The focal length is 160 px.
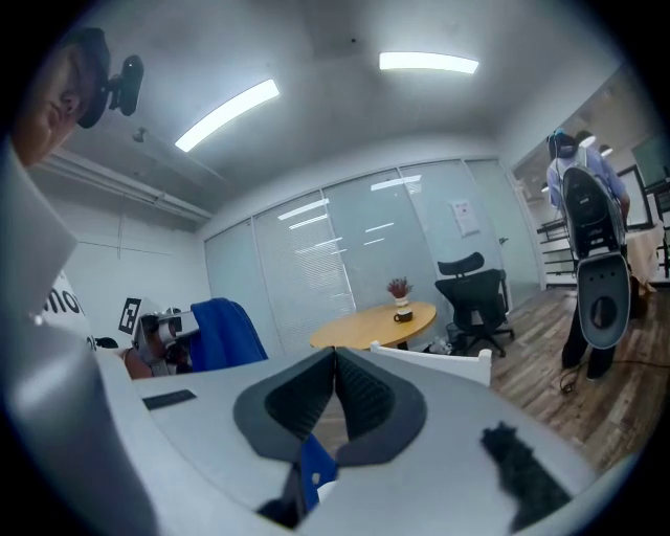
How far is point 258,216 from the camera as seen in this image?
212.3 centimetres

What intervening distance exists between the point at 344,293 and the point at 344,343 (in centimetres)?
106.2

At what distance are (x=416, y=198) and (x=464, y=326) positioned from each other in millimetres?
1589

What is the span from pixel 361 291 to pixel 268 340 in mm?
1488

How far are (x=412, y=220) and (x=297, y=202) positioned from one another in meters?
1.53

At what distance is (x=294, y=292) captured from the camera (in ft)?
6.57

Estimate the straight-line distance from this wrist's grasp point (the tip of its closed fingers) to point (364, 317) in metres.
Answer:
1.29

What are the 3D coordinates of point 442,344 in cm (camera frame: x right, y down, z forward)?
(91.1, 66.0, 115.9)

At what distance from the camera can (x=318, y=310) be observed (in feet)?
6.39

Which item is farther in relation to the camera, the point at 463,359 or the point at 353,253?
the point at 353,253

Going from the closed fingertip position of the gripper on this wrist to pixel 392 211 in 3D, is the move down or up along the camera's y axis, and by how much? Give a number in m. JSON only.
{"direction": "up", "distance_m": 0.776}

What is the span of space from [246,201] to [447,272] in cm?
274.7

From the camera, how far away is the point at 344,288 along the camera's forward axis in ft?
6.26

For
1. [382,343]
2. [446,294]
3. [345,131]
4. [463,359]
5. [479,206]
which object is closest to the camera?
[463,359]

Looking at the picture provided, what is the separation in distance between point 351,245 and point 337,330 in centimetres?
107.7

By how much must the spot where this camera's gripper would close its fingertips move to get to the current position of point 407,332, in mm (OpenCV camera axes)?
(370, 275, 648)

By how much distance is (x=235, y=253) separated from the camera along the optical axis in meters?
2.17

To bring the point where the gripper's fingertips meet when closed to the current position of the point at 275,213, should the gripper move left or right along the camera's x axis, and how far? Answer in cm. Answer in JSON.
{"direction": "left", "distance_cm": 87.5}

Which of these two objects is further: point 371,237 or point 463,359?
point 371,237

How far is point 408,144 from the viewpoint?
1.86 metres

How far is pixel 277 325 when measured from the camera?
79.62 inches

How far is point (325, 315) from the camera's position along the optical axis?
1931 millimetres

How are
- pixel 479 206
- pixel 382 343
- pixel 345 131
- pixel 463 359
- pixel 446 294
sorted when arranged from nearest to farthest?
pixel 463 359 < pixel 382 343 < pixel 446 294 < pixel 479 206 < pixel 345 131

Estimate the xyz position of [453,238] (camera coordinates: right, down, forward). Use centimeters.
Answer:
(147.5, -40.1, 173.5)

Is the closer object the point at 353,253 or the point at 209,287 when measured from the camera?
the point at 353,253

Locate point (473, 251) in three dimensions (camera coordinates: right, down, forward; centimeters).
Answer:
(177.2, -23.3, 168.8)

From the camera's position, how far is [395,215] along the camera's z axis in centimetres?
185.3
